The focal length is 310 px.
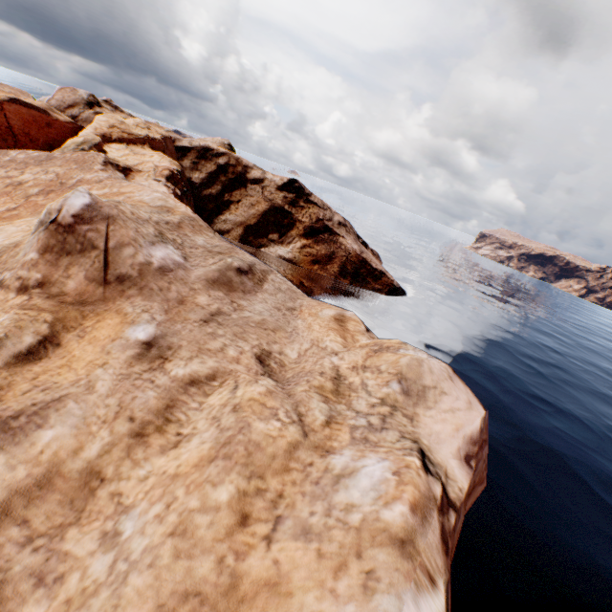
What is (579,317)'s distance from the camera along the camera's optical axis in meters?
79.4

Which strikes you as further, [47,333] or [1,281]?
[1,281]

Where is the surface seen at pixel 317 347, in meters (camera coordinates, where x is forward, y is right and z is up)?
(9.75, 0.38, -1.33)

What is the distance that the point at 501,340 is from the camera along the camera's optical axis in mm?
40094

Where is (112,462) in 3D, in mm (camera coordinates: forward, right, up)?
(5906, -3738, -3018)

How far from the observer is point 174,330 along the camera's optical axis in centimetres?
879

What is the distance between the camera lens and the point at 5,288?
8.72 meters

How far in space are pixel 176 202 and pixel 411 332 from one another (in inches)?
1029

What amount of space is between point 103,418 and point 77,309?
3.60 m

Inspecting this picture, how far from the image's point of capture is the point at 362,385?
8.30 metres

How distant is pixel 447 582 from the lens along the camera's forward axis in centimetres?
439

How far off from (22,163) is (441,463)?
22.3 meters

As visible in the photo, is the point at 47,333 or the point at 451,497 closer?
the point at 451,497

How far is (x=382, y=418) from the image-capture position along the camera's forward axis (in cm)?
720

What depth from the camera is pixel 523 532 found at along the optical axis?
14617 mm

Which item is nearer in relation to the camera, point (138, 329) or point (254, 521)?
point (254, 521)

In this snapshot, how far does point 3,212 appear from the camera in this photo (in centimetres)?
1279

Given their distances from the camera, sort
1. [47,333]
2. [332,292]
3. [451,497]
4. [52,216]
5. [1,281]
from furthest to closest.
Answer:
1. [332,292]
2. [52,216]
3. [1,281]
4. [47,333]
5. [451,497]

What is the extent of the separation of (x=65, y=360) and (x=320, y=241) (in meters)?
35.4

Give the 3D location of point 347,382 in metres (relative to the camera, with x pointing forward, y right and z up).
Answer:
(8.45, 1.15, -2.10)

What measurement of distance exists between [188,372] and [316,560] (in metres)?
5.09

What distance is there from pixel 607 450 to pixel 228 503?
3223 centimetres

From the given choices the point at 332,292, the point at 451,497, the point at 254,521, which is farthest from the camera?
the point at 332,292
